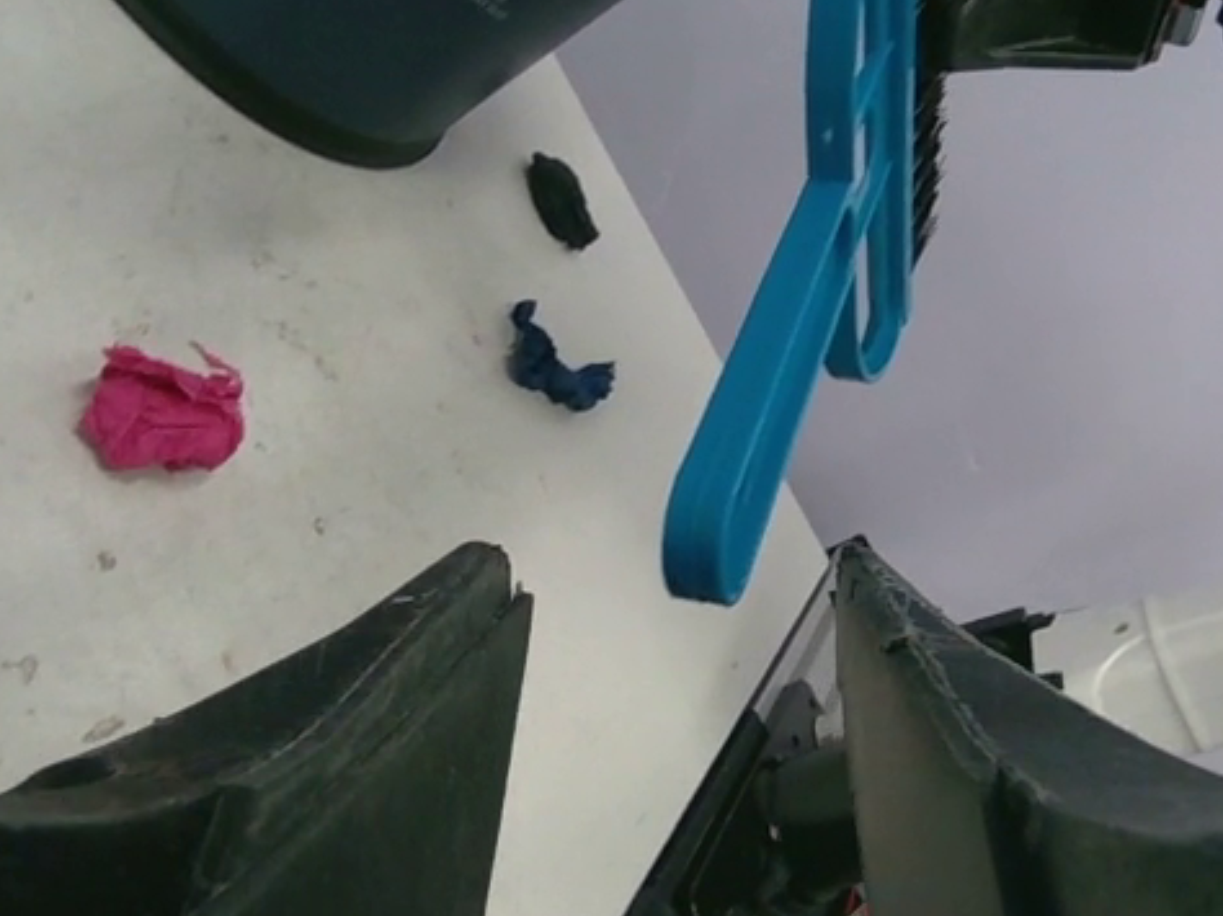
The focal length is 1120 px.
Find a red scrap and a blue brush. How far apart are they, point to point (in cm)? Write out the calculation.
Red scrap: at (163, 416), depth ≈ 30.4 cm
Blue brush: at (801, 334), depth ≈ 15.9 cm
Offset across the image ≈ 16.2 cm
Depth offset = 30.4 − 15.9 = 14.5 cm
Straight-line distance = √(offset across the image² + depth offset²) = √(16.2² + 14.5²) = 21.7 cm
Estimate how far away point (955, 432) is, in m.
0.753
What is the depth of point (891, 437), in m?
0.769
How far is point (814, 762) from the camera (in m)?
0.506
